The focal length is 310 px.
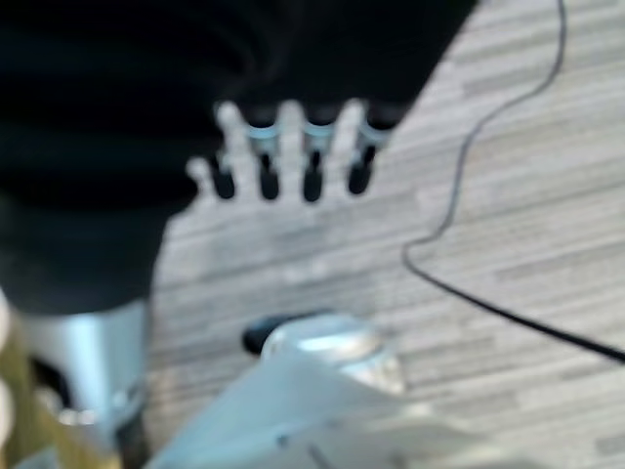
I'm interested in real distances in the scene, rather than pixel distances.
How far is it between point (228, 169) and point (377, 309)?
50.0 centimetres

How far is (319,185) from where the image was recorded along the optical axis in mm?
157

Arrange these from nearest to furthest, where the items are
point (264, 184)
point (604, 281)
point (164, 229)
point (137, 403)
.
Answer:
point (164, 229) → point (137, 403) → point (264, 184) → point (604, 281)

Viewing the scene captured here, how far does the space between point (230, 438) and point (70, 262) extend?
0.432 ft

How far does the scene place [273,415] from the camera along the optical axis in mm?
181

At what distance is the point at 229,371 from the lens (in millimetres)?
594

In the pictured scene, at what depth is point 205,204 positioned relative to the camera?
65.4cm

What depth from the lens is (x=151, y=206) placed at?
64mm

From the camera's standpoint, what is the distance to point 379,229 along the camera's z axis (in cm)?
60.7

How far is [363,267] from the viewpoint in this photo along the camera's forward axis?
0.598 meters

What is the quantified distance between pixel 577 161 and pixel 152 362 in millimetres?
908

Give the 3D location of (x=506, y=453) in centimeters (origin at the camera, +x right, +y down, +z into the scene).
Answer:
(11.6, 11.3, 17.0)

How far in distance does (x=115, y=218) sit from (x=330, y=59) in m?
0.062

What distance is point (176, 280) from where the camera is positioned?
63.4 centimetres

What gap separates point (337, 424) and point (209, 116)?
6.59 inches

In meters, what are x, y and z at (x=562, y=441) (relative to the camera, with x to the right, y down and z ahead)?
(0.456, 0.329, 0.523)

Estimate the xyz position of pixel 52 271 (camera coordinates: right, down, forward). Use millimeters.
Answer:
(-53, 5, 66)

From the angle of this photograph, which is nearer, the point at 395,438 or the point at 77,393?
the point at 77,393

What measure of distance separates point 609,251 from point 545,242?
0.369 feet

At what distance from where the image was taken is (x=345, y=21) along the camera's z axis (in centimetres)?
6.7

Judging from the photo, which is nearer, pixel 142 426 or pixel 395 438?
pixel 395 438

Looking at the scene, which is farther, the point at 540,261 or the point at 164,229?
the point at 540,261

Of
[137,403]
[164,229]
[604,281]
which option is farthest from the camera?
[604,281]
